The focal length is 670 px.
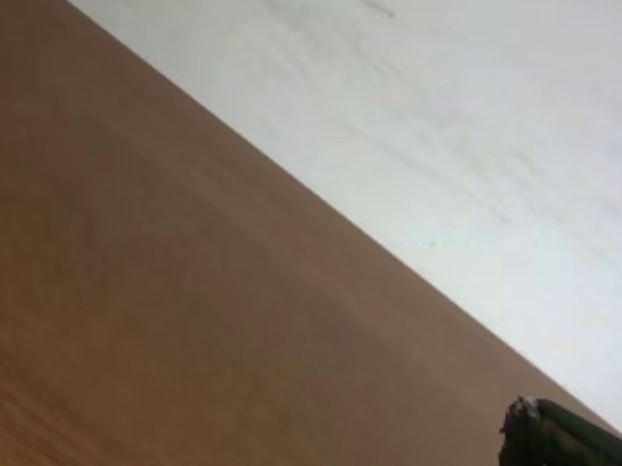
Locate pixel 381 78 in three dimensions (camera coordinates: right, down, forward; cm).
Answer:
(6.1, -13.9, 60.5)

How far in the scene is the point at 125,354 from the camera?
1.134 feet

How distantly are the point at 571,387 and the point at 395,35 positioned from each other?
1.271ft

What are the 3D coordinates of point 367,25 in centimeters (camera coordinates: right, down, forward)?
(4.8, -18.3, 58.8)

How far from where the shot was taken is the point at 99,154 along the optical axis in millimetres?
463

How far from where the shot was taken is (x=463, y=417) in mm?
534

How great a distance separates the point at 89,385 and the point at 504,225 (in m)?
0.44

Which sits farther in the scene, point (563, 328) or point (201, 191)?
point (563, 328)

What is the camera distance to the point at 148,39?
61.9 cm

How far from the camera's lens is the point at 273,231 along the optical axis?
0.55 m

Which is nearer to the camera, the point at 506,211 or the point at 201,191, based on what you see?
the point at 201,191

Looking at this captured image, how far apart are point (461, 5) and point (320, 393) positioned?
1.132 ft

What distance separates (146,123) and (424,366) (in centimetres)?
30.0

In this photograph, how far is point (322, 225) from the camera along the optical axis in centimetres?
62.0

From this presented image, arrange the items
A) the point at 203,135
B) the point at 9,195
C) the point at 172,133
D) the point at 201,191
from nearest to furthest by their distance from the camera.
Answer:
the point at 9,195, the point at 201,191, the point at 172,133, the point at 203,135

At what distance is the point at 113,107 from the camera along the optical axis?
1.724 feet

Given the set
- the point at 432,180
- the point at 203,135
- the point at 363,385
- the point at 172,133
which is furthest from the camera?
the point at 432,180

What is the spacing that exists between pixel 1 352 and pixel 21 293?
0.04 metres

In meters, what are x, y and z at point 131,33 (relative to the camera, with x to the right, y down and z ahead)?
(-0.174, -0.194, 0.619)

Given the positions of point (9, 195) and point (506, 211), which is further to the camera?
point (506, 211)

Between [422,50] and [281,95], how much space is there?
0.433 feet

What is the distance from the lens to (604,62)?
576 millimetres

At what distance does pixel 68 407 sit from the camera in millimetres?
299
